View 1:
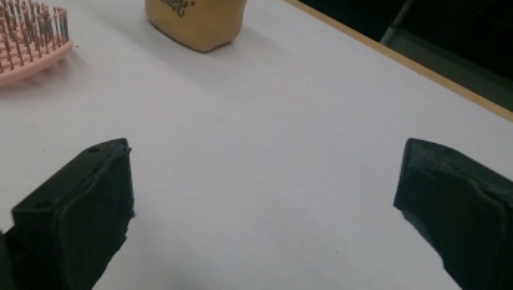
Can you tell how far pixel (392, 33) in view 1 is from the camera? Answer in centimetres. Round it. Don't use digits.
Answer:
one hundred fifty-three centimetres
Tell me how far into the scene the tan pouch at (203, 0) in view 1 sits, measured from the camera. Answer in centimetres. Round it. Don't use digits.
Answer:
twenty-three centimetres
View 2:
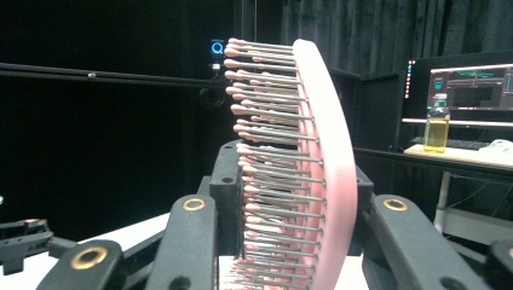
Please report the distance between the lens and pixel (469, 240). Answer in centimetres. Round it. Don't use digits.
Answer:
one hundred thirty-five centimetres
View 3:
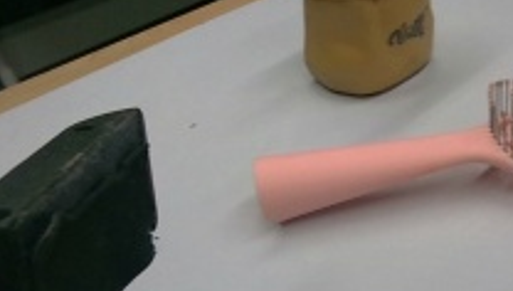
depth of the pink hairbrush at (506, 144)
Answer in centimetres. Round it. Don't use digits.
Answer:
twenty-two centimetres
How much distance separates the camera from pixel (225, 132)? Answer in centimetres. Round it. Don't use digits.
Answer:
thirty-two centimetres
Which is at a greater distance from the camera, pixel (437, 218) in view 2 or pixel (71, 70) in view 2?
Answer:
pixel (437, 218) in view 2
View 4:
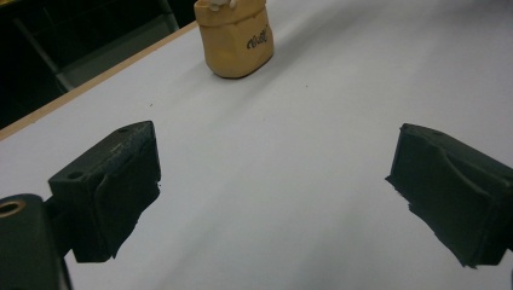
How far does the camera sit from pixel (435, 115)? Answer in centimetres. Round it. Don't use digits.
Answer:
nineteen centimetres
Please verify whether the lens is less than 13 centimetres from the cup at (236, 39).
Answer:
no
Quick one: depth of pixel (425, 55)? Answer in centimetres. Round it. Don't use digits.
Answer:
twenty-five centimetres
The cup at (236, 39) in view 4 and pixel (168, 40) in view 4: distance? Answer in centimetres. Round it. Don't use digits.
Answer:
twenty-eight centimetres
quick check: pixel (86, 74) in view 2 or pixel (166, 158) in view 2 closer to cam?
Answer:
pixel (86, 74) in view 2
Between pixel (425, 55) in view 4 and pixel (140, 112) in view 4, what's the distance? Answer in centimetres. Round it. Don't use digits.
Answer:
thirty centimetres
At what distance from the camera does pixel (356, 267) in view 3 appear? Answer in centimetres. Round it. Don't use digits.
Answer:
twenty-one centimetres
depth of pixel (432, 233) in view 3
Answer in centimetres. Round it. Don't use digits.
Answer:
twenty-one centimetres
